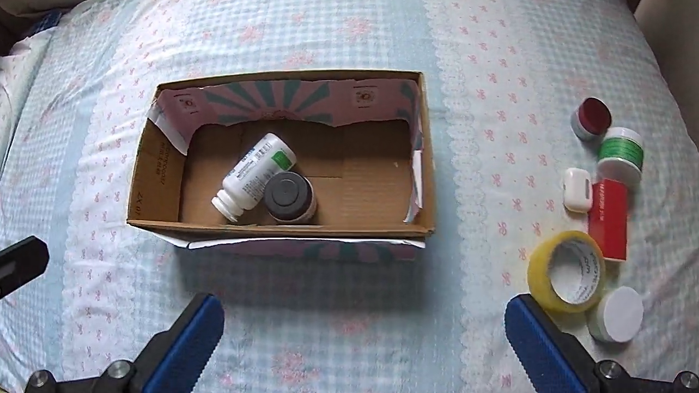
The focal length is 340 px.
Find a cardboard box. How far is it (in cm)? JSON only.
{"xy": [356, 130], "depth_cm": 41.0}
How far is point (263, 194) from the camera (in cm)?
34.9
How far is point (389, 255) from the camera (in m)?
0.348
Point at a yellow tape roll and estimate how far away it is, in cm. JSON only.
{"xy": [565, 268], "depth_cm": 35.7}
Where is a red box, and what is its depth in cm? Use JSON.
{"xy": [607, 216], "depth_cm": 33.3}
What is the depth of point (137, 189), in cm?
30.9
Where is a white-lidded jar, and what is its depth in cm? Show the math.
Position in the image: (241, 192)
Edges: (219, 212), (285, 143)
Span in pixels = √((285 - 219)² + (212 - 143)²) = 95 px
Actual span ≈ 10.8 cm
Depth = focal length × actual span / span in pixels = 340 × 10.8 / 95 = 38.7 cm
